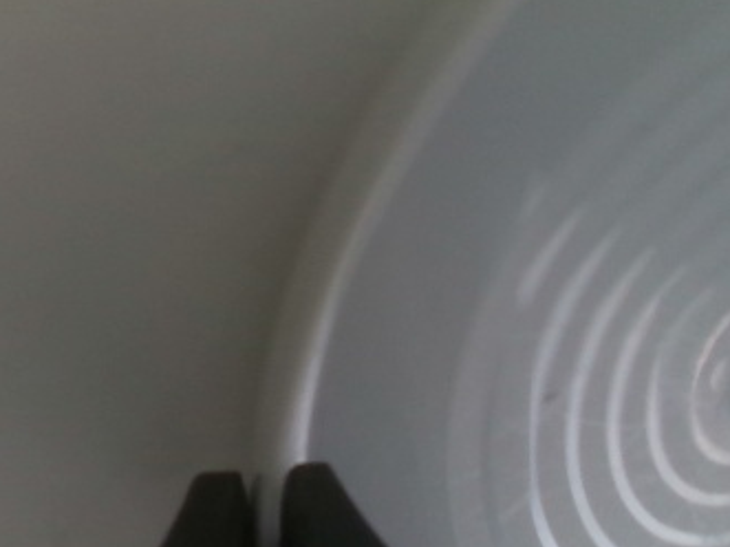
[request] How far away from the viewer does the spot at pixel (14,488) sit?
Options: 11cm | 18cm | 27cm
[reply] 11cm
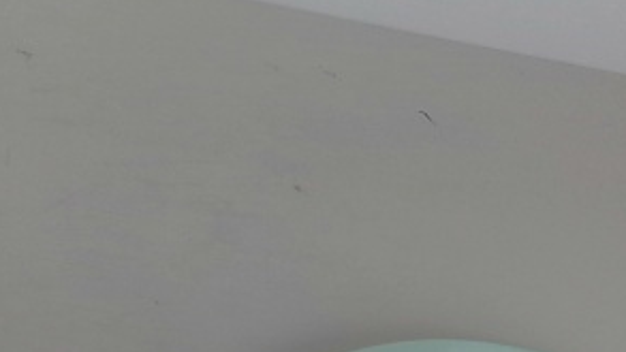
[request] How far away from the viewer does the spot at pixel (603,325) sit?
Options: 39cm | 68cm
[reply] 39cm
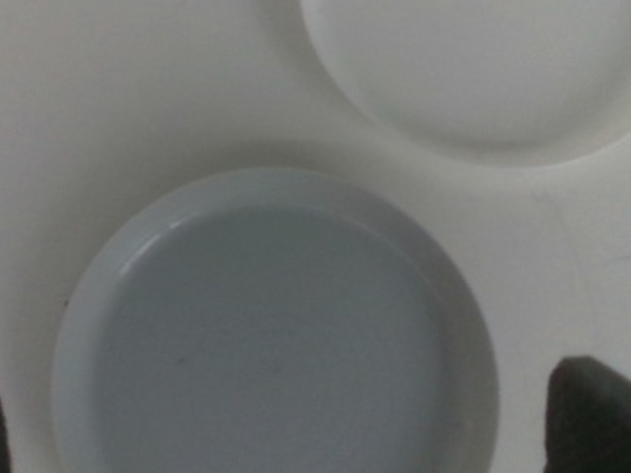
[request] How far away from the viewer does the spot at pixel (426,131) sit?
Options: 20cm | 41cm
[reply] 41cm
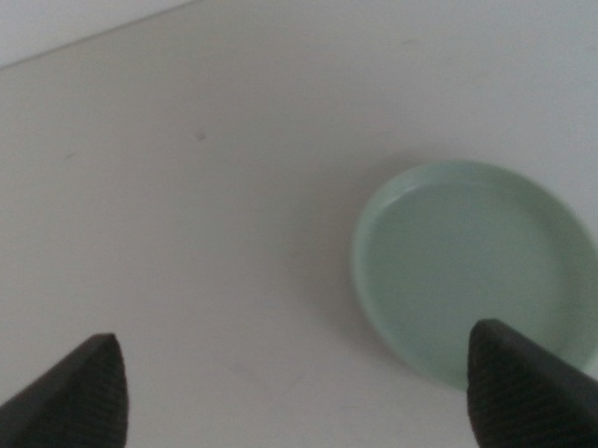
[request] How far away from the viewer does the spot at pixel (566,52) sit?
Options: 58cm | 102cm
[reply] 58cm
